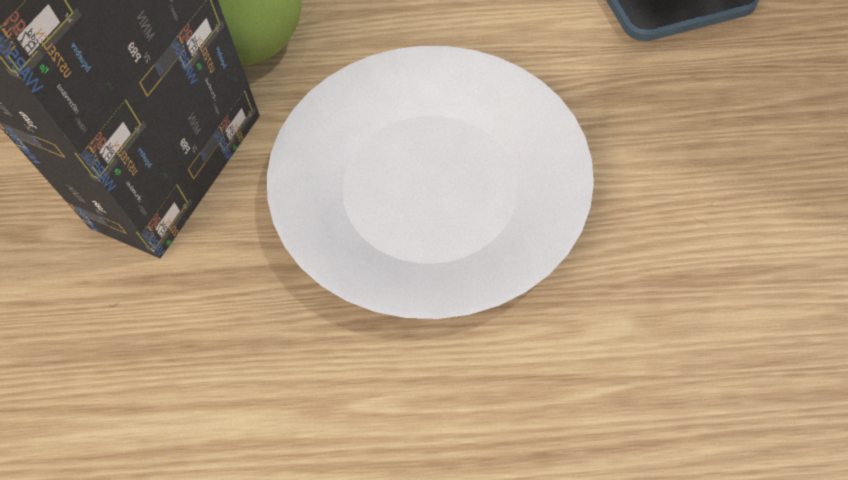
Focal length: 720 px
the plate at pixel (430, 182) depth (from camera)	0.342 m.
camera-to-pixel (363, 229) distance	0.331 m.
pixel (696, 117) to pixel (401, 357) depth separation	0.056 m.
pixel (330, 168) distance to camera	0.343 m.
